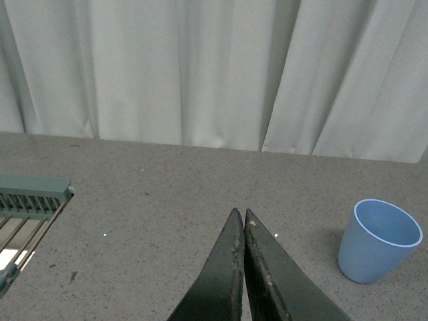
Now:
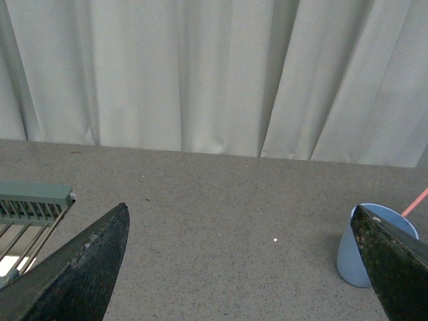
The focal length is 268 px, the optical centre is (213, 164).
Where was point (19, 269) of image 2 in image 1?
[17, 263]
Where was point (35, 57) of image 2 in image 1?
[32, 48]
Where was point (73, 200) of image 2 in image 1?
[72, 194]
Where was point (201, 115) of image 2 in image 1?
[202, 108]
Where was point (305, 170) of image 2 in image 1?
[306, 165]
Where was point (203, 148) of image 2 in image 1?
[204, 142]
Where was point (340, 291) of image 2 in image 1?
[341, 287]
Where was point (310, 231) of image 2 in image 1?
[311, 227]
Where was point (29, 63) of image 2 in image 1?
[26, 54]
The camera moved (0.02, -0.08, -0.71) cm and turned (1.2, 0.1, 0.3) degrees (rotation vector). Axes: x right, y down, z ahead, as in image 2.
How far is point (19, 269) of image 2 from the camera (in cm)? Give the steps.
Match in image 1: (17, 263)
Lens distortion: small
Corrected for the turn = (17, 263) rotated by (-1.2, -0.1, -0.3) degrees = (15, 271)
Shift in x = 15 − 19 = -4 px, too small to triangulate
Depth by eye ≈ 41.2 cm
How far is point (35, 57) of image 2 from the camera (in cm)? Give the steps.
Match in image 1: (32, 48)
Lens distortion: small
Corrected for the turn = (32, 48) rotated by (-1.2, -0.1, -0.3) degrees = (32, 55)
Shift in x = 32 − 35 = -3 px, too small to triangulate
Depth by eye ≈ 54.8 cm
